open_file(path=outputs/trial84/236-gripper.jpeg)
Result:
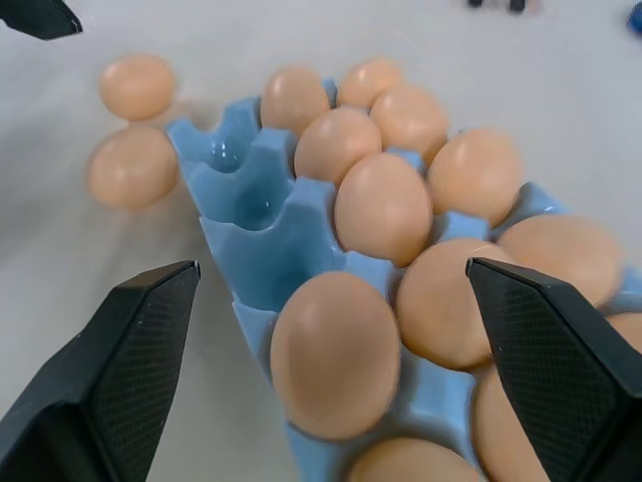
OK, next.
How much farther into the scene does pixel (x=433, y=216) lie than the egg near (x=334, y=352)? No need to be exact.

Pixel (x=433, y=216) sits 2 inches further back.

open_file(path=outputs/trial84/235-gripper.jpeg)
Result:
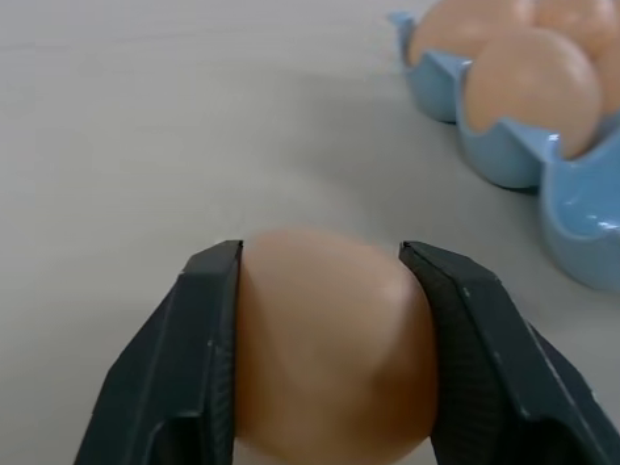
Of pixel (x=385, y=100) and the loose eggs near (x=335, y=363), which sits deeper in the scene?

Pixel (x=385, y=100) is more distant.

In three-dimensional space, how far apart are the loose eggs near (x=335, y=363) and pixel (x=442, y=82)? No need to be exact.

They're about 5 inches apart.

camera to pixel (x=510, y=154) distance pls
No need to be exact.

It's about 6 inches away.

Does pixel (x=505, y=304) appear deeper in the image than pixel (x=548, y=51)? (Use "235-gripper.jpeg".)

nope

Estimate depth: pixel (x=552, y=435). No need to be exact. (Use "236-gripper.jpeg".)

That's 3 inches.

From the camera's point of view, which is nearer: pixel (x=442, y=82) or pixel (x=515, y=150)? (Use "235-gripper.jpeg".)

Pixel (x=515, y=150) is closest.

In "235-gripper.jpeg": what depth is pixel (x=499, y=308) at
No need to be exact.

Somewhere near 3 inches.

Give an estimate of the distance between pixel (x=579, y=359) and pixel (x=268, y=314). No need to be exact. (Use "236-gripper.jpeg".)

4 inches

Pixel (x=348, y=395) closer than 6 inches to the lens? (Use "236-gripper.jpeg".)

yep

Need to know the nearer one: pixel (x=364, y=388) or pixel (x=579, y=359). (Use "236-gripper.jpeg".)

pixel (x=579, y=359)

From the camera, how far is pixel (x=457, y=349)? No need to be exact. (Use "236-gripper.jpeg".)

Maybe 5 inches.

